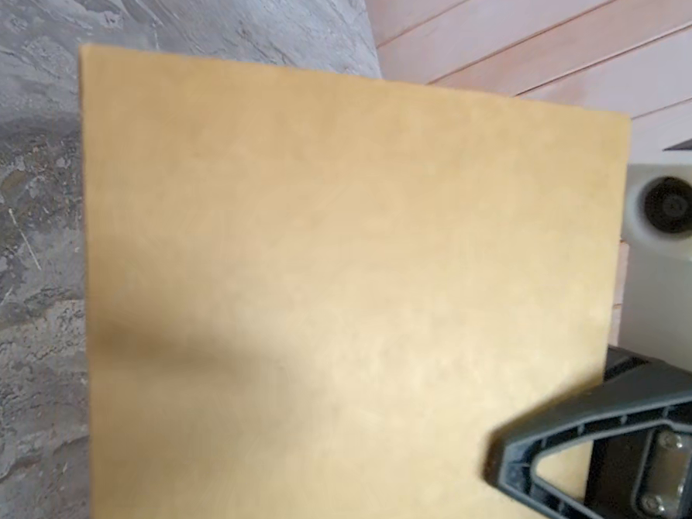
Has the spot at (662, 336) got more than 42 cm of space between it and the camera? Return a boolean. False
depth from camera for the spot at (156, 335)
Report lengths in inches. 4.3 in.
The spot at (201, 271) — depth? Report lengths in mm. 112 mm.
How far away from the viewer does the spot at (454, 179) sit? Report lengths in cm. 14.5 cm.
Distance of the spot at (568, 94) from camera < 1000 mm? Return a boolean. True
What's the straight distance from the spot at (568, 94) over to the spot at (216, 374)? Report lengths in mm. 625 mm.
